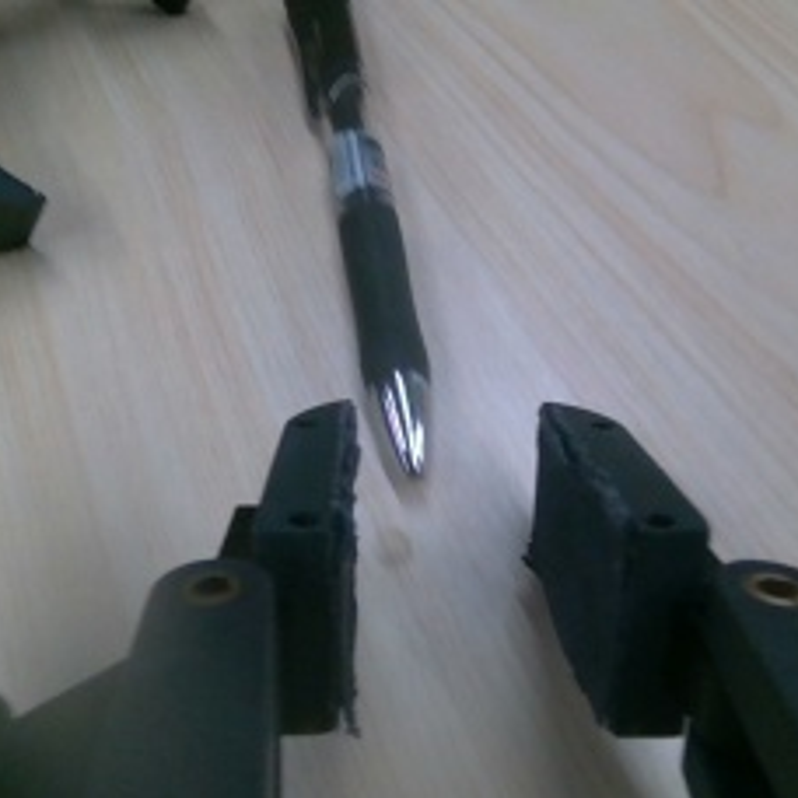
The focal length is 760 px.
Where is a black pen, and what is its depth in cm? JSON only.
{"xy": [393, 355], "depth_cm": 13.1}
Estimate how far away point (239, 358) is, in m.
0.142
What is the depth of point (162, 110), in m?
0.181
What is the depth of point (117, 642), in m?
0.117
